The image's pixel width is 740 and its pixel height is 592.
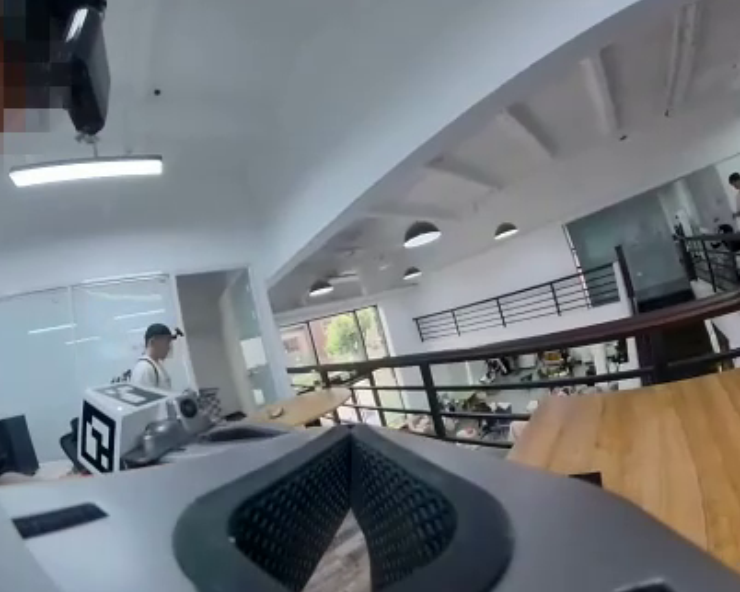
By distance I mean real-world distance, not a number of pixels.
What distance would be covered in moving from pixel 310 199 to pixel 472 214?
5.224 m

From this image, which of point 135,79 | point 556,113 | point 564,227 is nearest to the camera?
point 135,79

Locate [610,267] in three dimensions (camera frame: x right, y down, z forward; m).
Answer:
(4.888, -0.564, 4.687)

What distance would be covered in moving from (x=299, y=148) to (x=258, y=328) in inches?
75.66

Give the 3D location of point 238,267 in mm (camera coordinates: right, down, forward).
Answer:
(-1466, -319, 2906)

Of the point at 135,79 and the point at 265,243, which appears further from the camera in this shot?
the point at 265,243

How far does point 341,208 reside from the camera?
1.904 m

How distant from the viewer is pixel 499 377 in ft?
21.500

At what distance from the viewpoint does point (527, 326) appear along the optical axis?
5.937 meters

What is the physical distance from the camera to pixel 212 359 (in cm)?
364.6

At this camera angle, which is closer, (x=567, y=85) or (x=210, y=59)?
(x=210, y=59)

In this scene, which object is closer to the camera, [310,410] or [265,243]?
[310,410]

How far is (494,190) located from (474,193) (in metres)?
0.537

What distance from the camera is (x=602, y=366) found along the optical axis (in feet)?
15.813

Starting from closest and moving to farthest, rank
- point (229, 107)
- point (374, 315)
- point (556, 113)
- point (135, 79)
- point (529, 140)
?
point (135, 79) < point (229, 107) < point (556, 113) < point (529, 140) < point (374, 315)

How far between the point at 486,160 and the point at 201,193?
458.6 centimetres

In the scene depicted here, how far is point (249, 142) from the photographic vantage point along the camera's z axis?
265.7cm

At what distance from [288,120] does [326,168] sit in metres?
0.882

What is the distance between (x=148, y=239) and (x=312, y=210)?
183.6 centimetres

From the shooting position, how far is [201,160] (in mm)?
2631

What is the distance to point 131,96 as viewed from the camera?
61.85 inches

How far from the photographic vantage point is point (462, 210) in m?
6.124

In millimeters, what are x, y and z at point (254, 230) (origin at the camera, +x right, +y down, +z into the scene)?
(-1361, -778, 3097)
